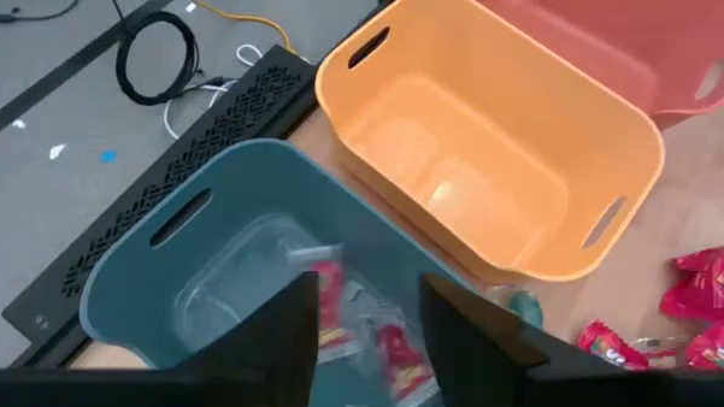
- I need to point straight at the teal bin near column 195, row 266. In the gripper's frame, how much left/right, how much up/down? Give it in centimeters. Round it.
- left: 11 cm; down: 6 cm
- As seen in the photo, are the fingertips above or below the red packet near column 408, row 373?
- above
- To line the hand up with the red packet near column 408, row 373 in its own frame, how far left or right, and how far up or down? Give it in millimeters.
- right: 32 mm; down: 122 mm
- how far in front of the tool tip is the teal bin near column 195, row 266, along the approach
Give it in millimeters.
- 140 mm
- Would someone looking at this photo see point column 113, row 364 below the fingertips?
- yes
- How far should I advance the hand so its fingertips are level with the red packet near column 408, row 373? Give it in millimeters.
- 105 mm
